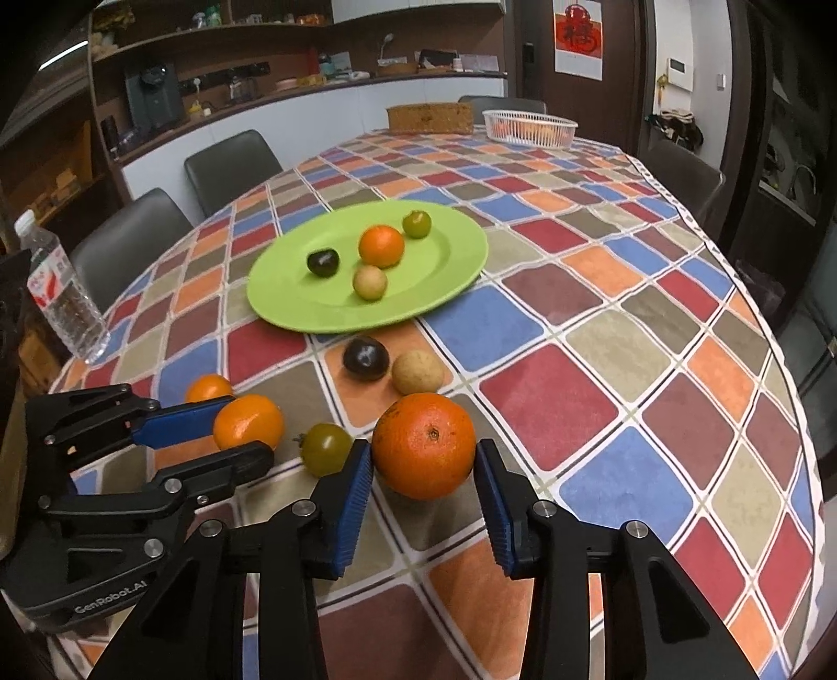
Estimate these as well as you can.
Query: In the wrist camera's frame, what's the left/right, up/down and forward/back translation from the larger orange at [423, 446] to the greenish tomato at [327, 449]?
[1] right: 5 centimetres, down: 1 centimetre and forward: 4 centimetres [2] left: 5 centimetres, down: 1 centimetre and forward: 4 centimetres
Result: 2
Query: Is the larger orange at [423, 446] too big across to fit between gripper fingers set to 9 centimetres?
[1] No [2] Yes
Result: 1
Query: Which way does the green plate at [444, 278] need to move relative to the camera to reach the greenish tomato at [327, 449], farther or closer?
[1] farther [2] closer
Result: 2
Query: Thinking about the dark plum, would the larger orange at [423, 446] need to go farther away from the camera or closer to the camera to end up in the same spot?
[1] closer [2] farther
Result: 2
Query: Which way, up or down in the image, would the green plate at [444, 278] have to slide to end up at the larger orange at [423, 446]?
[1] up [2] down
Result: 2
